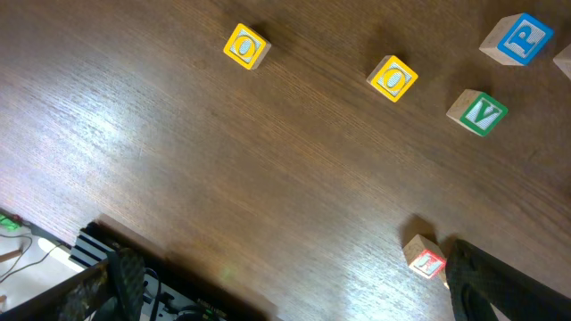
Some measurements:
> At what distance from the camera does pixel (459, 304) appear, in millimeters?
85 mm
> How far does pixel (78, 152) lie from the point of view of this shot, in millimeters?
362 mm
> What's the distance from my viewpoint to pixel (479, 192), in millimeters?
310 mm
